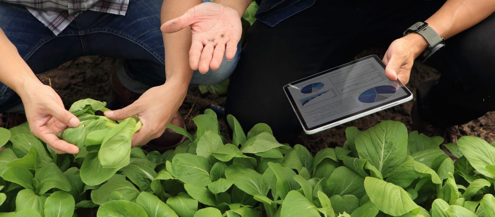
the point at (339, 40) depth estimate	1.4 m
the wristwatch at (429, 38) to the tablet computer at (344, 94) straight line	0.2 m
the wristwatch depth from viewpoint	1.2 m
nearer of the point at (313, 36) and the point at (387, 86)	the point at (387, 86)
viewer distance to the tablet computer	1.2 m
